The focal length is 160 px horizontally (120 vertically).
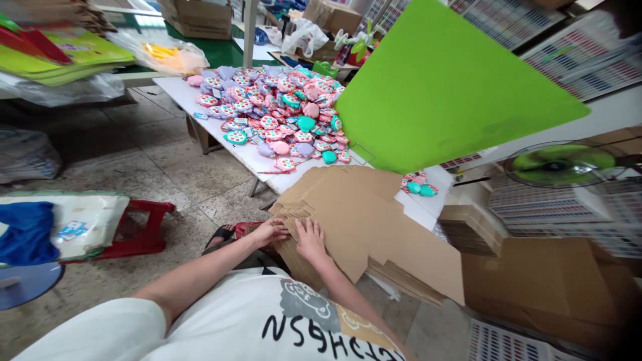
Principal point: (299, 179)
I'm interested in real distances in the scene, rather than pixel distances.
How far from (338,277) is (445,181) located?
4.115 feet

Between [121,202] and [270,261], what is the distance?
701 mm

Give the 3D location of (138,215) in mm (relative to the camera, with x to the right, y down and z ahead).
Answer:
(-1086, 321, 1056)

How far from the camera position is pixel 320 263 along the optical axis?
0.387m

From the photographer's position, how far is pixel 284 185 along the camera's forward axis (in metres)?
0.655

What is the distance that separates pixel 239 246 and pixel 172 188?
3.804 ft

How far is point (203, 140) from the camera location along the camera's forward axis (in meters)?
1.167

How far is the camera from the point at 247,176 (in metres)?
1.389

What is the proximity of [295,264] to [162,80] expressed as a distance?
3.718 ft

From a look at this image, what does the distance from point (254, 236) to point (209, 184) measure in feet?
3.485

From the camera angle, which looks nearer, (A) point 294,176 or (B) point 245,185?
(A) point 294,176

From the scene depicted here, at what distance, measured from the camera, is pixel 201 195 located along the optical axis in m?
1.234

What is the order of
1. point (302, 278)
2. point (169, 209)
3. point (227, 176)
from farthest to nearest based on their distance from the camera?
point (227, 176) → point (169, 209) → point (302, 278)

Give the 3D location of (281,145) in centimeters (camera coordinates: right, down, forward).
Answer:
(-7.7, -20.4, 69.6)

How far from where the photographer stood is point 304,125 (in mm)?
722

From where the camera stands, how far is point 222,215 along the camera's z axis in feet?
3.932

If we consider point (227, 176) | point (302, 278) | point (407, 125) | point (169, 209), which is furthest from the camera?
point (227, 176)

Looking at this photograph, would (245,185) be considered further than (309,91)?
Yes

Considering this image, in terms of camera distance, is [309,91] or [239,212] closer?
[309,91]

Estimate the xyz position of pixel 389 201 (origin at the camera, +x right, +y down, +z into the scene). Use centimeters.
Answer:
(44.9, 14.7, 76.8)

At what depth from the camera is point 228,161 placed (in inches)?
55.42

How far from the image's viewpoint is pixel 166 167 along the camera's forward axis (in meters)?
1.232

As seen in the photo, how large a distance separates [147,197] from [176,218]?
276 mm
